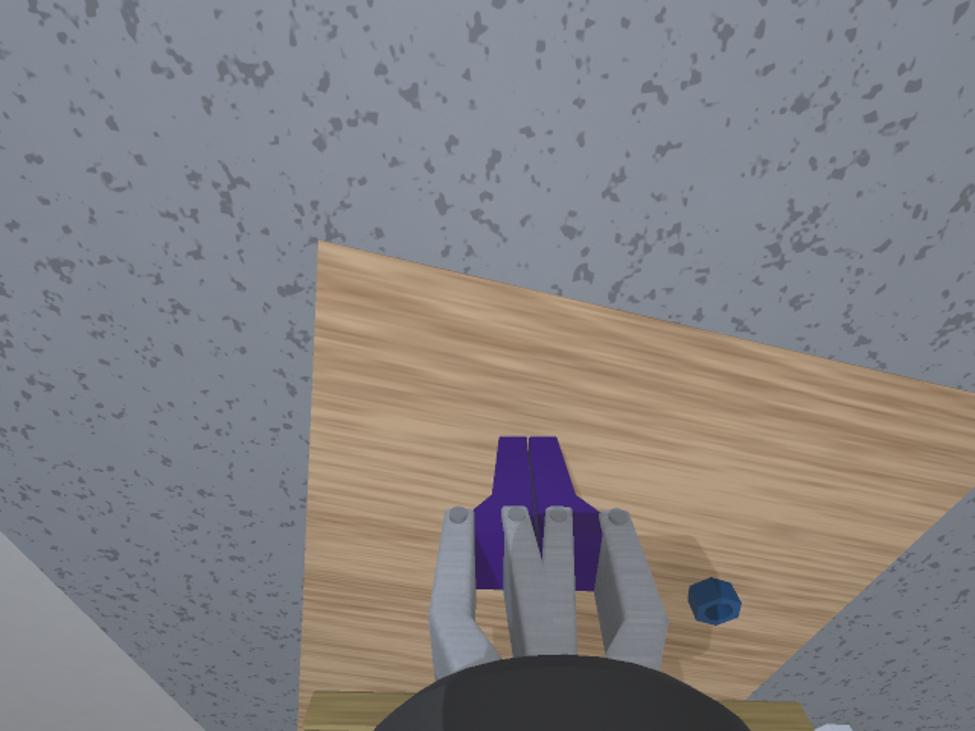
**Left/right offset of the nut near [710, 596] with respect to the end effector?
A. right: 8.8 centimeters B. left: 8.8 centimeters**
A

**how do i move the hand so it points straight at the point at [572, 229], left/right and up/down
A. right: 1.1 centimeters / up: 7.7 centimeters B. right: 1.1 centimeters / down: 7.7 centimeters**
A

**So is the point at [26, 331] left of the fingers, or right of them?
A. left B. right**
A

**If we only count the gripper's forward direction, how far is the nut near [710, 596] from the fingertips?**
1.1 centimeters.

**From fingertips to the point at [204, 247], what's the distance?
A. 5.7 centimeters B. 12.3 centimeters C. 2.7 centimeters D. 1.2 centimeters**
B

